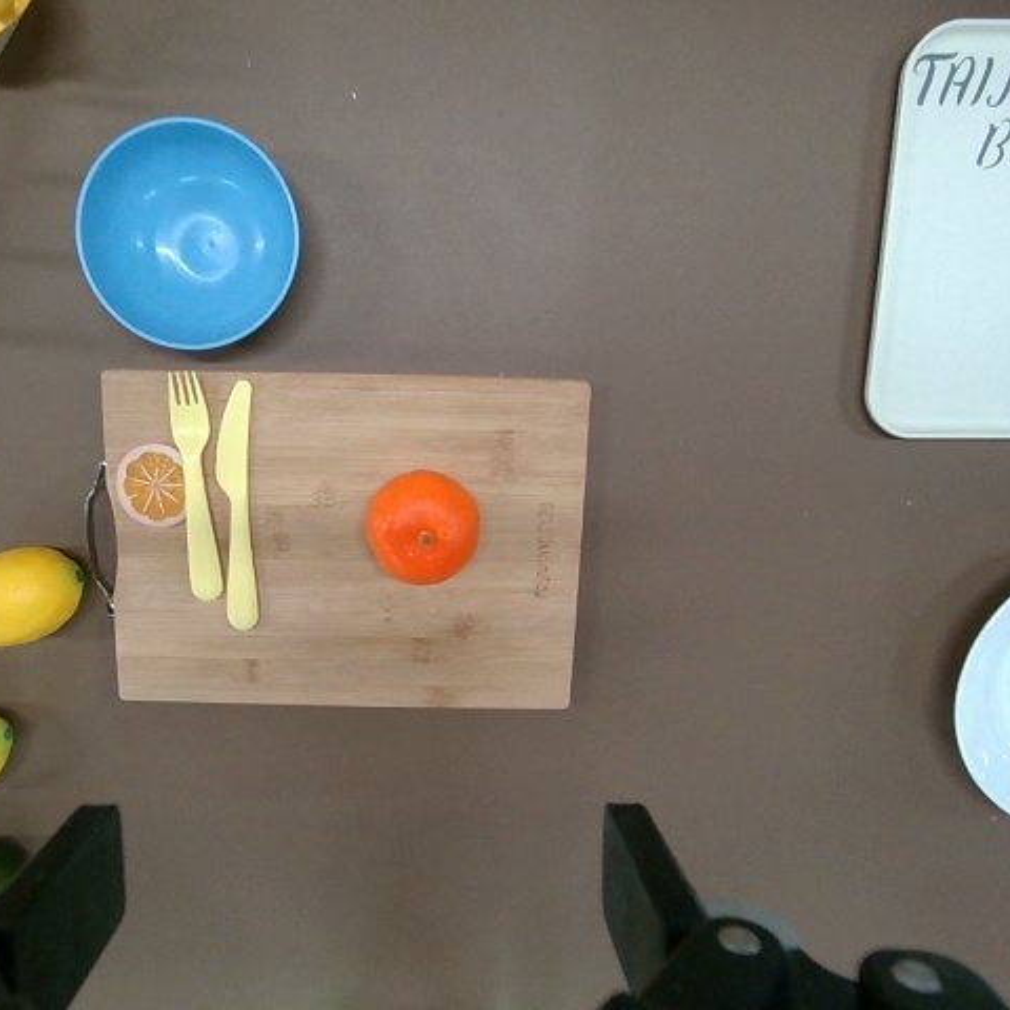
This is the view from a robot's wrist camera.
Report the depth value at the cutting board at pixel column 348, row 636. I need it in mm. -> Around 585 millimetres.
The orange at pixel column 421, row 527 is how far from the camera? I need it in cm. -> Around 51 centimetres.
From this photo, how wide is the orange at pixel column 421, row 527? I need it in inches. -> Around 3 inches.
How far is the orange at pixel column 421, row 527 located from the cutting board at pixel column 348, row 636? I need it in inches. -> Around 5 inches.
